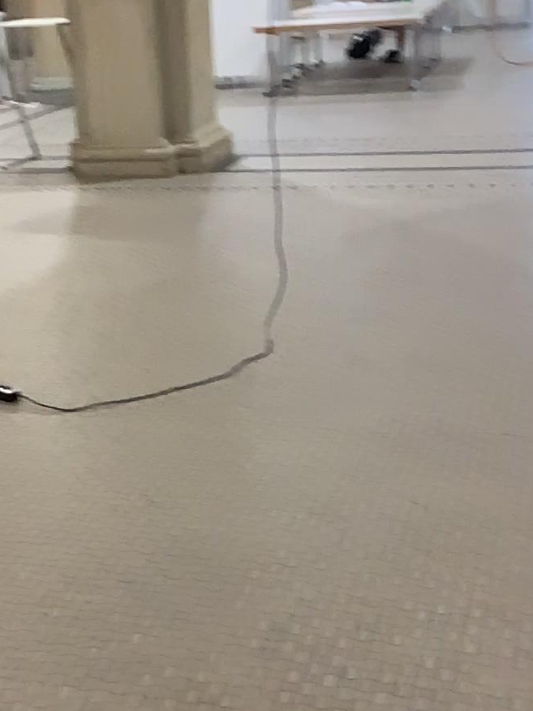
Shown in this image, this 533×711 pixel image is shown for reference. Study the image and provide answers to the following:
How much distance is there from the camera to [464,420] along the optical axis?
4240 mm

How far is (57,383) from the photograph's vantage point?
474 centimetres

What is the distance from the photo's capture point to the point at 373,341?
5.01 meters

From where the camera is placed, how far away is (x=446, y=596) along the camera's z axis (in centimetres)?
316

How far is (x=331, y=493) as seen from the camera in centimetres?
376

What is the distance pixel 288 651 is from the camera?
295 cm

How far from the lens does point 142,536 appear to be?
11.6 feet
